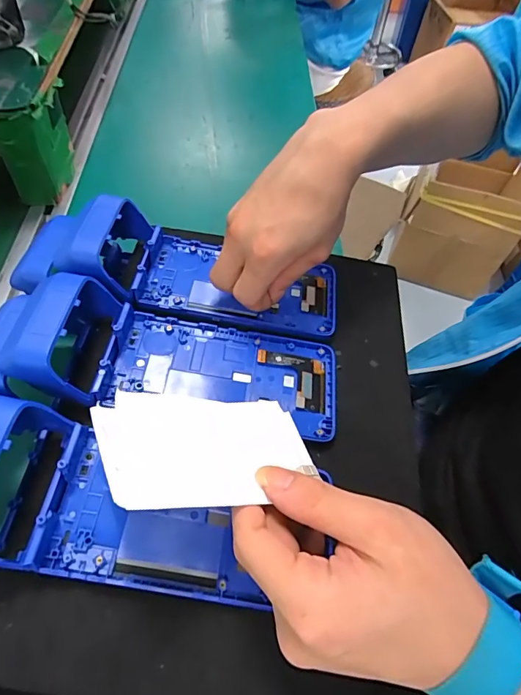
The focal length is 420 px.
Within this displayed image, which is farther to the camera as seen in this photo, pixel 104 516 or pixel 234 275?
pixel 234 275

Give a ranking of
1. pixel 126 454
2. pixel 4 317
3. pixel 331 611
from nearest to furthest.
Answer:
pixel 331 611 → pixel 126 454 → pixel 4 317

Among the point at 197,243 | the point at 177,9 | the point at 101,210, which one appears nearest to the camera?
the point at 101,210

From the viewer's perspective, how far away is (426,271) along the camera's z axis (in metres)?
1.419

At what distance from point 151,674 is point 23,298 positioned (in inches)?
9.76

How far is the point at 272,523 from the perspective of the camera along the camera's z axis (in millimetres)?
222

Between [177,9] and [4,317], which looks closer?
[4,317]

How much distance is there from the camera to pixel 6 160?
1.318 feet

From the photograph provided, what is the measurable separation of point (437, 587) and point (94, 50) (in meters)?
0.731

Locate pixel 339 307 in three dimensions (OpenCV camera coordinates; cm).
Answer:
(6.8, -3.6, 37.3)

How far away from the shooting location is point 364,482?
0.942 feet

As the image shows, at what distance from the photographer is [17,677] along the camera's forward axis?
0.698 feet

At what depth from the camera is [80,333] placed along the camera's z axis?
336 mm

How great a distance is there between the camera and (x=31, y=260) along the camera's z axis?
33.2cm

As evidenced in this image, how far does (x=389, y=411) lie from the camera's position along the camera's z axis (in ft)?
1.066

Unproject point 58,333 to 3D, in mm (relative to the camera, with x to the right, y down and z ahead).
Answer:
(-129, -10, 265)

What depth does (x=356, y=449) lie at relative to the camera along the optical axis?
0.990 ft

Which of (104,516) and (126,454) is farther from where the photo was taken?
(104,516)

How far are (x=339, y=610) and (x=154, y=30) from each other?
935 millimetres

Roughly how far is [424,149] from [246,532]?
31.3 cm

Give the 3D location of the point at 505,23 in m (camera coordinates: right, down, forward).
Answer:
(0.181, -0.243, 0.311)

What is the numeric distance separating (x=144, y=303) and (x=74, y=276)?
0.194 ft

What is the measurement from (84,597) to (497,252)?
1.390 meters
